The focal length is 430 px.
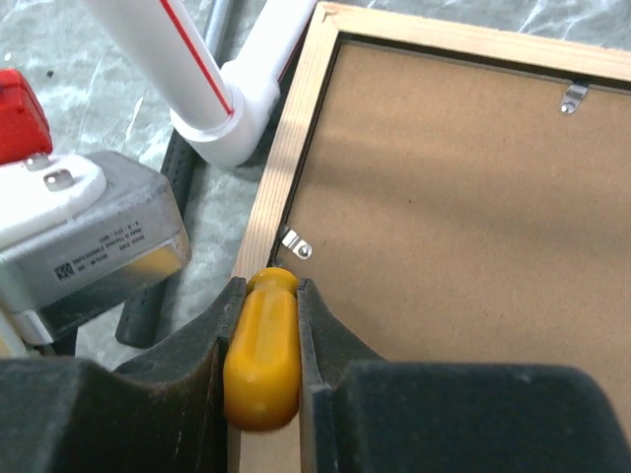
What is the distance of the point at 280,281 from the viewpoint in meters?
0.132

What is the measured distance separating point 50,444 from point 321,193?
18.8 centimetres

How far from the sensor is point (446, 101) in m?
0.215

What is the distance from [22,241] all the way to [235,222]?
0.470ft

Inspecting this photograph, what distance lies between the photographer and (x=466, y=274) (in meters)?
0.198

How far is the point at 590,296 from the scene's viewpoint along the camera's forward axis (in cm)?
19.2

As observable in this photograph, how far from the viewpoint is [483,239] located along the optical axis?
7.90 inches

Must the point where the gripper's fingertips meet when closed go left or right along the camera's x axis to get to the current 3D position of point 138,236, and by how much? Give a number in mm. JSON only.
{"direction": "left", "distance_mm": 26}

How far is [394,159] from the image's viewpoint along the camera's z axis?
21.2 cm

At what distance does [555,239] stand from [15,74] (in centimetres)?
21.1

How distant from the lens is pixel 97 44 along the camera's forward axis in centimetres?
25.3

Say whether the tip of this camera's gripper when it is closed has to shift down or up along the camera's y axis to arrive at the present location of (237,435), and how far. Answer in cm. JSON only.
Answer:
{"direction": "down", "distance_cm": 2.5}

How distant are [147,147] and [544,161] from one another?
20.6cm

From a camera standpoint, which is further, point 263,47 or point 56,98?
point 56,98

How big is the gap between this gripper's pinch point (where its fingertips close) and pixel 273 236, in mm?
57

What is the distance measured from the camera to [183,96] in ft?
0.508

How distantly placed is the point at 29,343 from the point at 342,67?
190 mm

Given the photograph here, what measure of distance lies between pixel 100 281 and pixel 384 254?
136mm

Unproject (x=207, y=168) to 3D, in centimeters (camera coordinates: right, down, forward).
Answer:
(-5.9, -3.7, 23.1)

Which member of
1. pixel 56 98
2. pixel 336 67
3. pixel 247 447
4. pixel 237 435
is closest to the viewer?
pixel 237 435

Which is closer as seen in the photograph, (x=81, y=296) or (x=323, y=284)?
(x=81, y=296)

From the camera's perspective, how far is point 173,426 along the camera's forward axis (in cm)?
5.1

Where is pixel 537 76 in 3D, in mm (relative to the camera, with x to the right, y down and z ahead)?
(108, -78, 212)

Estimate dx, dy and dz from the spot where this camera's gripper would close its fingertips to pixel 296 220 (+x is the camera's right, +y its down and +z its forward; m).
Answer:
(0.005, -0.026, 0.062)

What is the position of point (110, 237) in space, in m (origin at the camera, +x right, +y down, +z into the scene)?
(-0.046, 0.000, 0.092)

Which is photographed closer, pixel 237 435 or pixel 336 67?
pixel 237 435

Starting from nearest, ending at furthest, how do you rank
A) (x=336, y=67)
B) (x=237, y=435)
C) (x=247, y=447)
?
1. (x=237, y=435)
2. (x=247, y=447)
3. (x=336, y=67)
